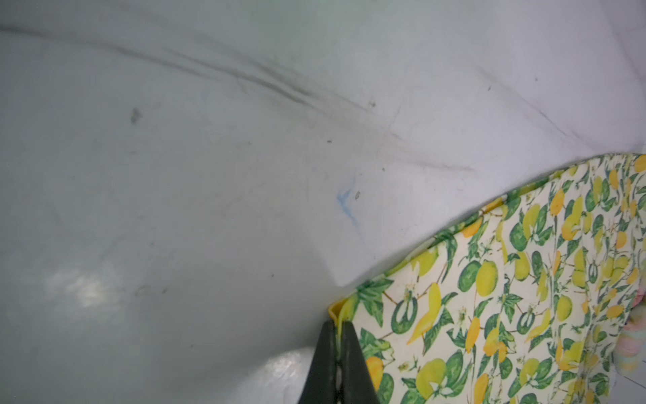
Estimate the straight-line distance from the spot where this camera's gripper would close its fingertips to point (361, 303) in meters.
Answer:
0.018

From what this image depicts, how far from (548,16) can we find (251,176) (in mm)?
184

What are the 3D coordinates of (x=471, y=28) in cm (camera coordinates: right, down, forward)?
(6.2, -7.4, 10.3)

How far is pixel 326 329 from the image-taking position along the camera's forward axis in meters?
0.086

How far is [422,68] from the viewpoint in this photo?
0.094m

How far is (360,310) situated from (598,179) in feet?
0.927

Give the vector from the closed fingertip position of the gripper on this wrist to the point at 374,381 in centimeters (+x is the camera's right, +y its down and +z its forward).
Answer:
(2.1, 3.2, 2.0)

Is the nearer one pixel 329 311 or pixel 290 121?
pixel 290 121

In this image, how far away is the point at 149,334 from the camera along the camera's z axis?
67 millimetres

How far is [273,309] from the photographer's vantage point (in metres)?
0.084

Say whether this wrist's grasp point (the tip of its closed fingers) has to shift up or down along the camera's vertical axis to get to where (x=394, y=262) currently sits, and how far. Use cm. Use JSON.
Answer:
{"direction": "up", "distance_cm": 2.4}

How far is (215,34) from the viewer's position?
6.0cm

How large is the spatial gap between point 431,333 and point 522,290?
10.6 centimetres

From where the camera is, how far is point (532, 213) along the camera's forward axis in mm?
168

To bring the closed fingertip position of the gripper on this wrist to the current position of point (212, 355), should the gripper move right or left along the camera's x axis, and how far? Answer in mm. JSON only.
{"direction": "left", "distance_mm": 40}

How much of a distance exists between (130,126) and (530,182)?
0.707 ft

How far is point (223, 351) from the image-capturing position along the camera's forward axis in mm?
78

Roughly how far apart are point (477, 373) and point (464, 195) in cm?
12.7

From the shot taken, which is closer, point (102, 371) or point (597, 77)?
point (102, 371)

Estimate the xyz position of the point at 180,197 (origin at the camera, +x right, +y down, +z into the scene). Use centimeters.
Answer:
(-4.3, -0.1, 6.4)

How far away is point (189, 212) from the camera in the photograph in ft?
0.214

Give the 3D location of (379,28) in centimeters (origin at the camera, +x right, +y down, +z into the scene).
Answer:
(1.6, -5.9, 8.2)

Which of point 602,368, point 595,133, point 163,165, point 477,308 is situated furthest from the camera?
point 602,368

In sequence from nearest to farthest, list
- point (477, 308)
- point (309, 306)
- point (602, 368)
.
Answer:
1. point (309, 306)
2. point (477, 308)
3. point (602, 368)

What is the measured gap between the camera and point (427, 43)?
93 mm

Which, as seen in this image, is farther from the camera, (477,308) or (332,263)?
(477,308)

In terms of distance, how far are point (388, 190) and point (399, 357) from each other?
0.277ft
